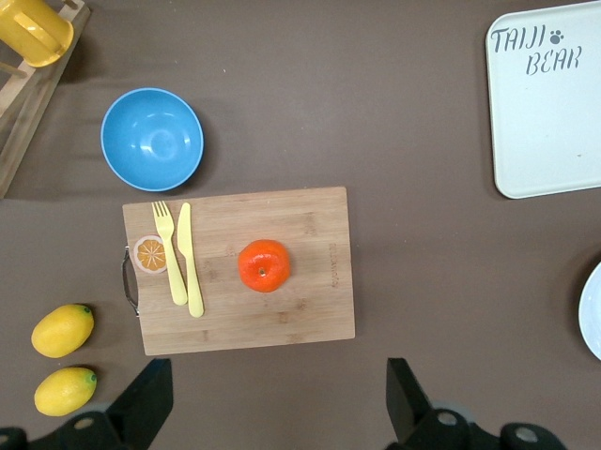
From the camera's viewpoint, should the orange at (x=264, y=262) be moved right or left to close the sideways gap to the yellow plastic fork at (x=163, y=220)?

left

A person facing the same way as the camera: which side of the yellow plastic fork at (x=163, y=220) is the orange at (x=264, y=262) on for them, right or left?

right

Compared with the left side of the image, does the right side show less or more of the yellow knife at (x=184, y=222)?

less

